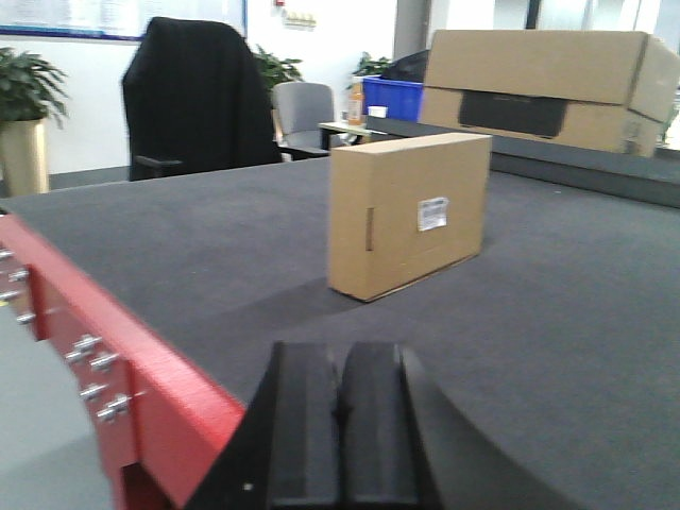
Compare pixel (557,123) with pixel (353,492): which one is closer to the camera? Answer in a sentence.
Pixel (353,492) is nearer.

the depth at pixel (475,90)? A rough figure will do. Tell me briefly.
123 centimetres or so.

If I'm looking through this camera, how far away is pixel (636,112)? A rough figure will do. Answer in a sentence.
Pixel (636,112) sits about 111 centimetres away.

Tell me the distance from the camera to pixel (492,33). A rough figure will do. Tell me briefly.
117 centimetres from the camera.

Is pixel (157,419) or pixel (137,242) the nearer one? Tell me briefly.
Should be pixel (157,419).

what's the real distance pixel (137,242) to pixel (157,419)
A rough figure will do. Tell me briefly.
approx 31 centimetres

